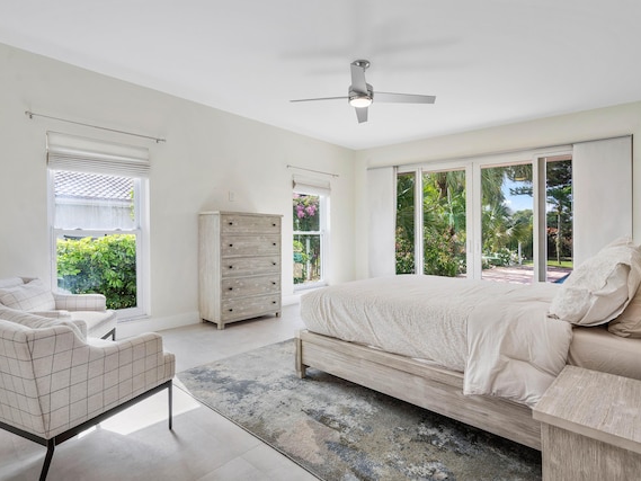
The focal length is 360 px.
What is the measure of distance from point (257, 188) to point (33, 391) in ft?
12.5

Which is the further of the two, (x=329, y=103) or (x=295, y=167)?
(x=295, y=167)

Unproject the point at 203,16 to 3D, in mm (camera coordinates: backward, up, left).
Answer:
(-2541, 1577, 825)

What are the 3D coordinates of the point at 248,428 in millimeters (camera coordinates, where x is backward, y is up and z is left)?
(-2070, -1077, 414)

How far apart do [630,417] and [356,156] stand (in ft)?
19.6

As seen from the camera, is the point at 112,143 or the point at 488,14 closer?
the point at 488,14

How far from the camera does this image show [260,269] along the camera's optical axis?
453cm

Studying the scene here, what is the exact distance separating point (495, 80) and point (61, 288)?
15.3 ft

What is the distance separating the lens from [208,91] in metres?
3.94

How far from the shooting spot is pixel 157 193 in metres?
3.97

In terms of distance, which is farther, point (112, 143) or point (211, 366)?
point (112, 143)

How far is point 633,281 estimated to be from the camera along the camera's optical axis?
157 centimetres

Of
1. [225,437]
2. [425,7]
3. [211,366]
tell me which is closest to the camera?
[225,437]

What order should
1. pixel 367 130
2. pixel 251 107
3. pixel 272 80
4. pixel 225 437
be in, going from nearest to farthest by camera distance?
1. pixel 225 437
2. pixel 272 80
3. pixel 251 107
4. pixel 367 130

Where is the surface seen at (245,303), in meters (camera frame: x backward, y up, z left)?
(-4.34, -0.76, 0.91)

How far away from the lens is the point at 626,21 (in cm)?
258

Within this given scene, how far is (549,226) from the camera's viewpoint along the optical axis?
4.78 m

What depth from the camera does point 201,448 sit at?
6.19 ft

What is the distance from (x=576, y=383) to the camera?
1.30 m

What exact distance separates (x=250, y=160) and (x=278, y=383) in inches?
125

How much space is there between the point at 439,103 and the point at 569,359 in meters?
3.41

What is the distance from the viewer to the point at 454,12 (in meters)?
2.48

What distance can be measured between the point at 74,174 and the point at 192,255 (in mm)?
1432
